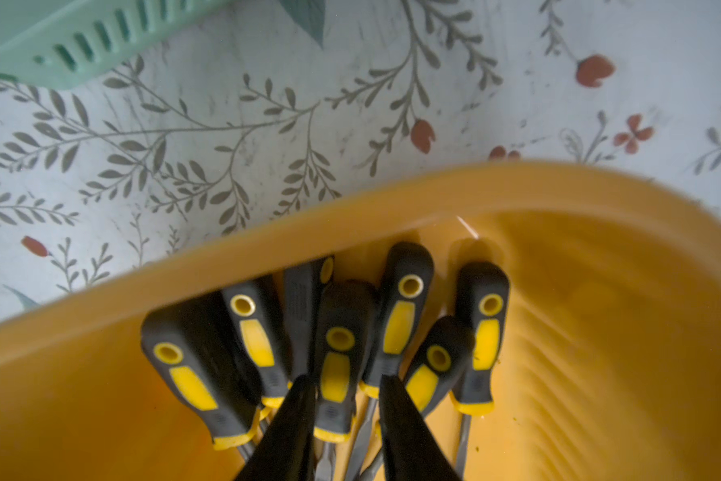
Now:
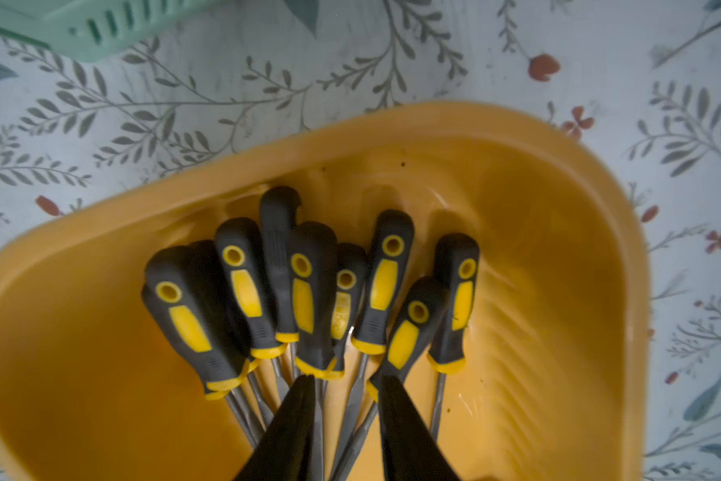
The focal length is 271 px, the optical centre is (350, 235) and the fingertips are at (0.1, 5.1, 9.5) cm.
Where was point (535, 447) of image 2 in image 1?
out of view
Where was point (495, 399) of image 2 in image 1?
[530, 439]
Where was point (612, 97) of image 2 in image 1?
[677, 101]
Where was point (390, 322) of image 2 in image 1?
[405, 364]
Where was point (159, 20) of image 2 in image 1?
[141, 39]
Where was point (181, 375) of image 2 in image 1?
[185, 423]
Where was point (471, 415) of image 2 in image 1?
[503, 453]
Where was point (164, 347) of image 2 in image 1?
[167, 397]
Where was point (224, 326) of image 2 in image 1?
[232, 377]
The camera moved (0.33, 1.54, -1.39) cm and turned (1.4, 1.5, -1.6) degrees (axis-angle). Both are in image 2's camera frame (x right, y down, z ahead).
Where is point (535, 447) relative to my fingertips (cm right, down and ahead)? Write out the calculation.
Match in image 1: out of view, so can't triangulate
Estimated depth: about 12.2 cm
Right of the camera: about 8.4 cm
Down from the camera: about 8.9 cm
Offset = (right, down, depth) - fingertips = (8.4, 8.9, 12.2) - (0.1, 5.1, 9.5) = (8.3, 3.8, 2.7) cm
Between the fingers? no
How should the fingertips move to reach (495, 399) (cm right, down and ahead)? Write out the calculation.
Match in image 1: (530, 439)
Lens distortion: small
Corrected for the turn = (530, 439) rotated by (-1.4, -1.5, 1.6) degrees = (517, 451)
Parallax in y = 451 - 399 = 52 px
Pixels from centre = 451 - 235 = 216 px
Depth = (focal length * move down - pixels from centre * move ahead) / parallax = (271 * 1.54 - 216 * (-1.39)) / 52 = (417.34 - (-300.24)) / 52 = 717.58 / 52 = 13.8 cm
Right of the camera: about 7.4 cm
Down from the camera: about 7.8 cm
Offset = (right, down, depth) - fingertips = (7.4, 7.8, 13.8) - (0.1, 5.1, 9.5) = (7.3, 2.7, 4.3) cm
Between the fingers? no
